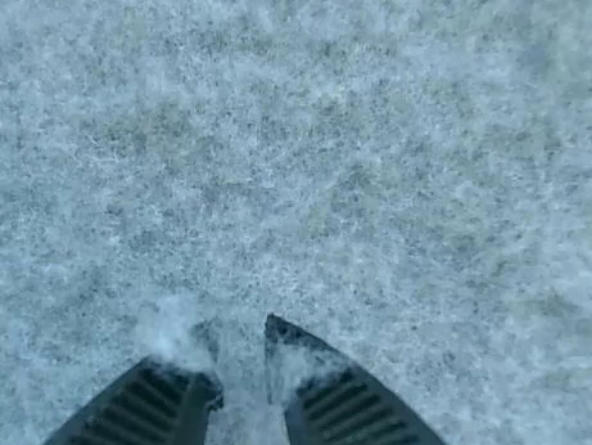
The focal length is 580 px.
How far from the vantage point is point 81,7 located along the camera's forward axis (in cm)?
14.3

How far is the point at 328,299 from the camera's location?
133 millimetres

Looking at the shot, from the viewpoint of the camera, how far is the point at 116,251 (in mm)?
135

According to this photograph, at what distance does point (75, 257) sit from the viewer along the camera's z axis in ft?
0.445

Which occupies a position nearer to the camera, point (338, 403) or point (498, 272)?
point (338, 403)

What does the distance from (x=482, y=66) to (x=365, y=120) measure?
2.9 cm

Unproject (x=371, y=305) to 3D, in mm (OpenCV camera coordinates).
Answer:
(17, 19, 133)

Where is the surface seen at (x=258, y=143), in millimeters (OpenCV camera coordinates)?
(-9, -19, 137)

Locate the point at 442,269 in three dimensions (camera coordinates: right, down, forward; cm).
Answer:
(3.3, 1.1, 13.3)

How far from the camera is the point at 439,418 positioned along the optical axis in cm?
13.0

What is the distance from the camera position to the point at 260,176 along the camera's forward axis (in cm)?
13.6

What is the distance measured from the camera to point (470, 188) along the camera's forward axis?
5.31 inches

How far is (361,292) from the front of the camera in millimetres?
133

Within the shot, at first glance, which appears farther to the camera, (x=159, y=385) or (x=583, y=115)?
(x=583, y=115)

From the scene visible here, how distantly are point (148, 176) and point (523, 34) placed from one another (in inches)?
3.64

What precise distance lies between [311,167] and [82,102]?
5.8 cm

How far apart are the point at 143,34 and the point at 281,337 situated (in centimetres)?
8.1

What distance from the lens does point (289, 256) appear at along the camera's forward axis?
13.4 centimetres

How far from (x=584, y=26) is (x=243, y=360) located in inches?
4.27

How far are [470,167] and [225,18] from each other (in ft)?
0.222
